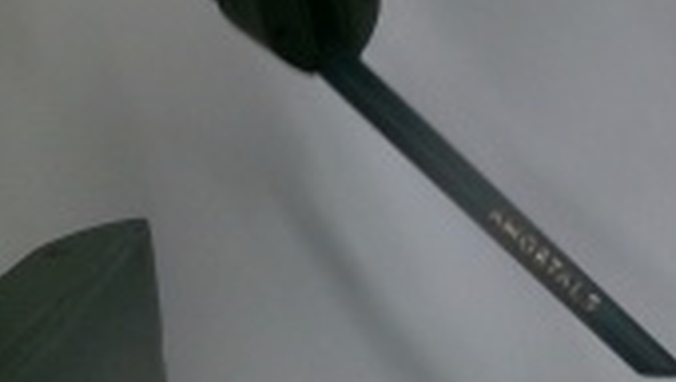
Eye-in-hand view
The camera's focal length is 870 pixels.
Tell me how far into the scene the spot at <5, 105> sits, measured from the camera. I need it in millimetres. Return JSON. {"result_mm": 261}
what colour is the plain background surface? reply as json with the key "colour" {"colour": "light grey"}
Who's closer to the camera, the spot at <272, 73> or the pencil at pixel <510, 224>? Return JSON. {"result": "pencil at pixel <510, 224>"}
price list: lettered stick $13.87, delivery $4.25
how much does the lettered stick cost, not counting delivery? the lettered stick costs $13.87.
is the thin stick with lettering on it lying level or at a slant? it's at a slant, running down towards the right.
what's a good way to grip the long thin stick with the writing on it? gently, across its narrow width
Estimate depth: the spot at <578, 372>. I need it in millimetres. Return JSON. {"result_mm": 183}
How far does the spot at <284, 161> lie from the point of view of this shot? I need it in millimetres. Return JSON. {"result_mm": 233}
